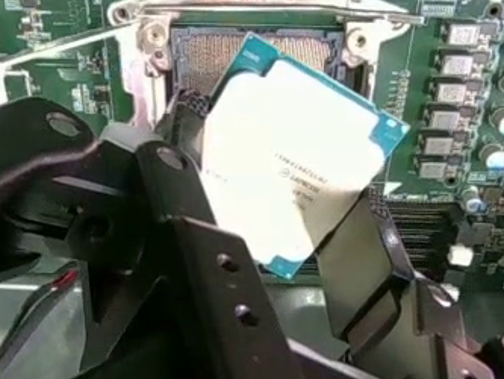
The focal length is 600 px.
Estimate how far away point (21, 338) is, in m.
0.22
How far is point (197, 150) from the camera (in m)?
0.14
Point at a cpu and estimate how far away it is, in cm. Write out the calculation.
Position in the image: (291, 155)
Endpoints: (206, 118), (351, 206)
Span in the image = sqrt((351 - 206)**2 + (206 - 118)**2) = 170 px
Physical span ~ 4.4 cm
Distance = focal length * physical span / span in the image = 600 * 4.4 / 170 = 15.5 cm
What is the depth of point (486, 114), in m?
0.22
